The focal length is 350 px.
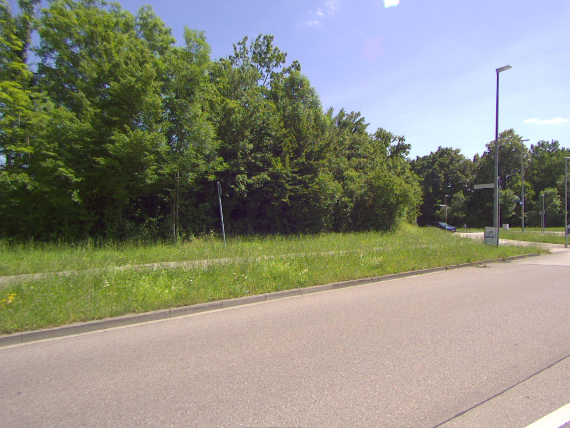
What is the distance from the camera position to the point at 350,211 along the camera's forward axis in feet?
83.3

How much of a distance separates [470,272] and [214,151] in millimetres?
12716

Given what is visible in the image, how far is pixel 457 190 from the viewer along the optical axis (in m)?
69.0

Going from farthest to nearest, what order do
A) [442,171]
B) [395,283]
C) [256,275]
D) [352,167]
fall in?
[442,171] > [352,167] > [395,283] > [256,275]

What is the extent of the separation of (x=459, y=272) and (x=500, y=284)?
7.02ft

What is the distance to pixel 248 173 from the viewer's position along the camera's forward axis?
20.3 metres

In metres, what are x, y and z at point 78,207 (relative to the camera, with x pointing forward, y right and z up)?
(15.36, -9.12, 0.28)

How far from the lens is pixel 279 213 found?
21.9 meters

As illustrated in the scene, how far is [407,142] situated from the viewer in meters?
32.8

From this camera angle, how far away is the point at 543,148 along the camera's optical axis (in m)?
68.6

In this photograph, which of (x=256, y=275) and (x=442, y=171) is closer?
(x=256, y=275)

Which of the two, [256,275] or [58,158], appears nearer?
[256,275]

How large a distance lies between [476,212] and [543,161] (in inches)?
562

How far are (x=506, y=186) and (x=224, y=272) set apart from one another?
74166 mm

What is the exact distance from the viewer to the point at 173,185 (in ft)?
57.7

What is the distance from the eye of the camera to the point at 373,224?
27.4 metres

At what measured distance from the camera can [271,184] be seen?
19503 millimetres

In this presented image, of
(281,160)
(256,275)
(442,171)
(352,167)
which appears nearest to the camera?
(256,275)

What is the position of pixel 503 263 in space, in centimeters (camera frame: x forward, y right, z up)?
(1317, 810, -177)

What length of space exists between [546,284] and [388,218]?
20.2 meters

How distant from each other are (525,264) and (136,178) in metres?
15.8

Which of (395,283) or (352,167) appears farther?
(352,167)

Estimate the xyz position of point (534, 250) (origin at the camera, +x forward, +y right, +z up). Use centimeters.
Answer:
(1762, 1238, -174)
